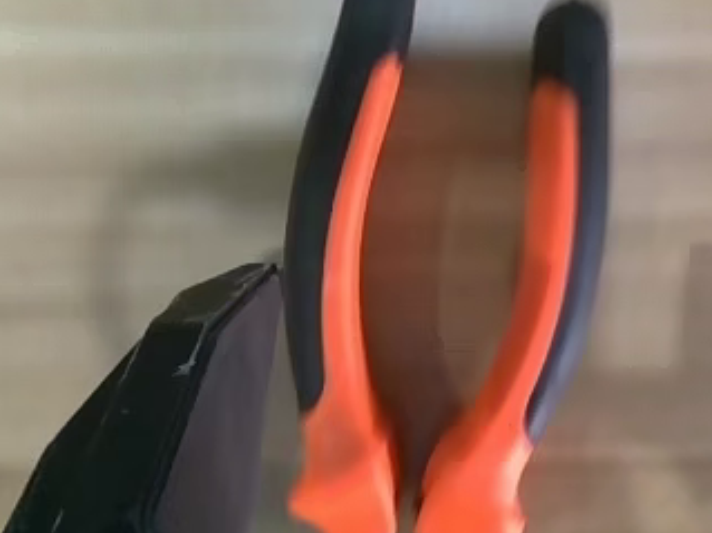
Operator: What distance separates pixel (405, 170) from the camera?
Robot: about 168mm
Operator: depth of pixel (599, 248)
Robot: about 155mm
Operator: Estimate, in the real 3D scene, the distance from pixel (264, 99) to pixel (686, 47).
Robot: about 80mm
